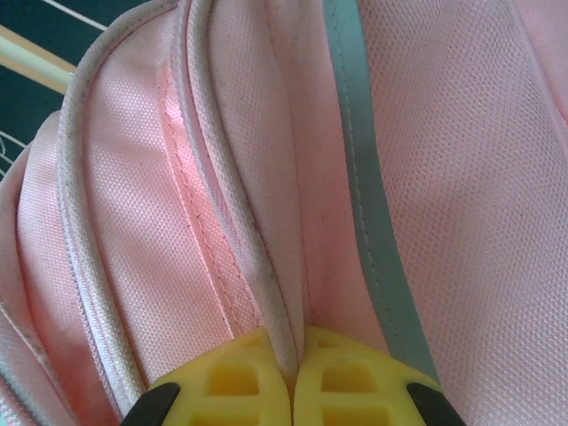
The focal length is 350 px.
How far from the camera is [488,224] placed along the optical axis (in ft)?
0.338

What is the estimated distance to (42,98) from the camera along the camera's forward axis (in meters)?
0.395

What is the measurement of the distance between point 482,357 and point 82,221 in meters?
0.117

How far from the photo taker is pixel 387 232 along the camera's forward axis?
3.82 inches

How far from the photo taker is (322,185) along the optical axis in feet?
0.324

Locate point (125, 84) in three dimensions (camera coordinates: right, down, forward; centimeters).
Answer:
(-4.5, -3.7, 9.9)

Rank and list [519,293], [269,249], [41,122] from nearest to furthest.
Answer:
1. [269,249]
2. [519,293]
3. [41,122]

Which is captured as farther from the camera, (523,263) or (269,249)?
(523,263)

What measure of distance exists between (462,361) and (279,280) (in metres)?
0.061

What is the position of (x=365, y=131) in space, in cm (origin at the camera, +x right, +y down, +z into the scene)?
(2.3, -2.4, 9.7)

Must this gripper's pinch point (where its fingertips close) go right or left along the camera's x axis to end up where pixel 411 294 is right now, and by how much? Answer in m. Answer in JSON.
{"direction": "right", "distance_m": 0.033}

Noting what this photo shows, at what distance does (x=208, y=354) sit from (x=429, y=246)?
0.219ft

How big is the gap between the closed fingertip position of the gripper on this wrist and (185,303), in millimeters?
30

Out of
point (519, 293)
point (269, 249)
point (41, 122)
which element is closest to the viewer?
point (269, 249)

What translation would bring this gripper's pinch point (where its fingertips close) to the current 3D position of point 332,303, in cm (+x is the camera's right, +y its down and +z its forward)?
(1.2, -1.0, 0.5)

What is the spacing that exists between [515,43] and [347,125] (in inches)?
2.46

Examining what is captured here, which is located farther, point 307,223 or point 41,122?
point 41,122

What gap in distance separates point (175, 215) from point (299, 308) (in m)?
0.041

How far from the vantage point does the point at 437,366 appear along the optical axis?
0.322 ft

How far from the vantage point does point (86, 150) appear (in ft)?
0.321

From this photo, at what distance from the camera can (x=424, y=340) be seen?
96 millimetres

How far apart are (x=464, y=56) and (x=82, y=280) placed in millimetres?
129

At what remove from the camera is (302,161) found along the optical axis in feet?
0.323

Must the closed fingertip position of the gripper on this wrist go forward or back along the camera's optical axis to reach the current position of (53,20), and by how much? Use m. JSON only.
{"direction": "forward", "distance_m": 0.236}

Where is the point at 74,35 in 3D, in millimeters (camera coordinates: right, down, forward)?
(-208, -180, 343)

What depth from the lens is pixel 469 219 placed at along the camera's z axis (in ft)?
0.336
